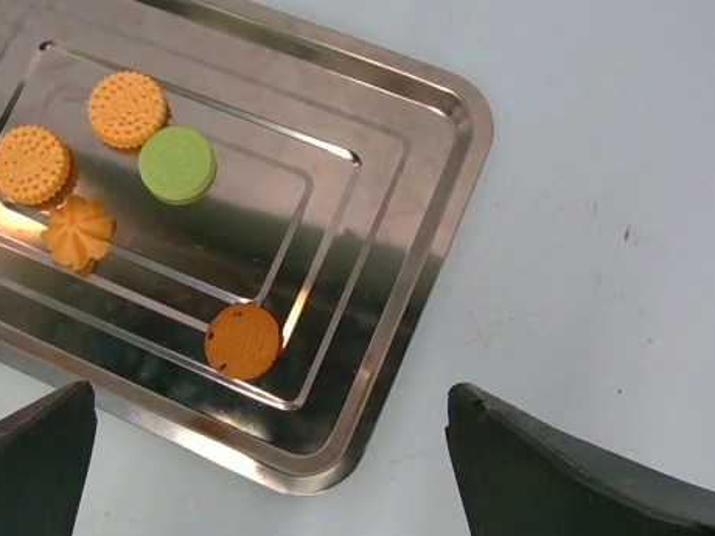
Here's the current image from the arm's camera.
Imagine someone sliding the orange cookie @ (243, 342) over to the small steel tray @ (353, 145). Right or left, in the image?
Right
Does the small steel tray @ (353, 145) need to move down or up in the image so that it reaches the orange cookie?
Down
